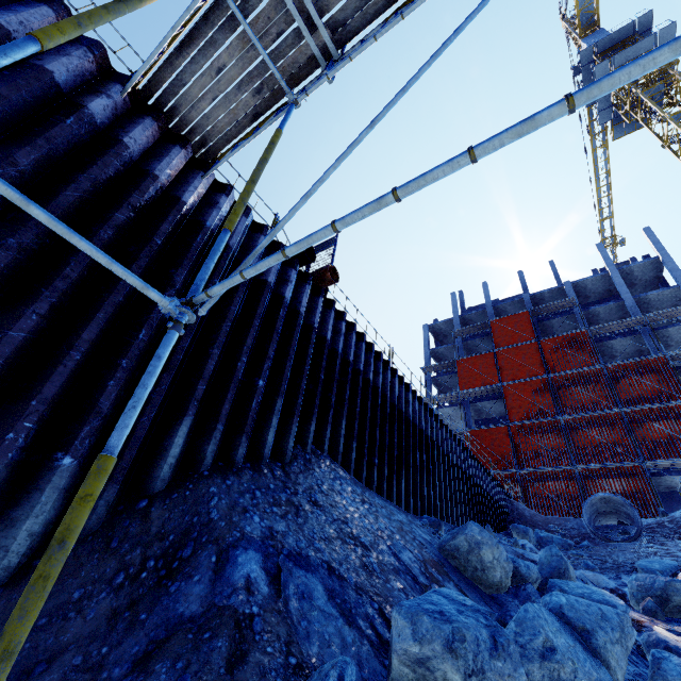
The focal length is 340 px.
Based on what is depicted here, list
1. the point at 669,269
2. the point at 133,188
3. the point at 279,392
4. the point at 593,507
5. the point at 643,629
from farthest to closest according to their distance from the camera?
the point at 669,269 > the point at 593,507 > the point at 643,629 > the point at 279,392 > the point at 133,188

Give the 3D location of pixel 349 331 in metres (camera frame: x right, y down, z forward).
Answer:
(0.24, -0.24, 9.07)

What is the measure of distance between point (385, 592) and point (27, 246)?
552 cm

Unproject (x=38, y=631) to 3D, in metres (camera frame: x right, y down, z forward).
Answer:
(-2.29, 2.21, 2.58)

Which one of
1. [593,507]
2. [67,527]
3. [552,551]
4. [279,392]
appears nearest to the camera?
[67,527]

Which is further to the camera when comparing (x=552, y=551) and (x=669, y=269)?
(x=669, y=269)

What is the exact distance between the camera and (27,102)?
4.00 metres

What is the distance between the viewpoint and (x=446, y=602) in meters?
2.96

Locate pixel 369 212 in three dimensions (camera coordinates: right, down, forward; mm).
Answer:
(143, -627, 1664)

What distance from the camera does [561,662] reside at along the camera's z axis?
12.9ft

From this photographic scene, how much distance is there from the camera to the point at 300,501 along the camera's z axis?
4.92 metres

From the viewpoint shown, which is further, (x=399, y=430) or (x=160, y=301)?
(x=399, y=430)

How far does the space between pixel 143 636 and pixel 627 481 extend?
100ft

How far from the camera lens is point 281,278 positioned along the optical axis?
23.9 ft

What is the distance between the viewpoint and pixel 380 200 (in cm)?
162

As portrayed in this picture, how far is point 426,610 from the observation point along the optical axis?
2678 millimetres

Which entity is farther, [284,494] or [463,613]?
[284,494]

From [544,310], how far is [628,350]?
791cm

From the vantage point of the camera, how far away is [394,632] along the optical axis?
104 inches

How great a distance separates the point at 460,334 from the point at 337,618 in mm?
38979

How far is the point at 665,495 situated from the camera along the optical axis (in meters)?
26.3

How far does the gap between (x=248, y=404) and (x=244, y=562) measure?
2504 mm

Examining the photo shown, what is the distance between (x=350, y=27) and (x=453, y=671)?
6793 mm
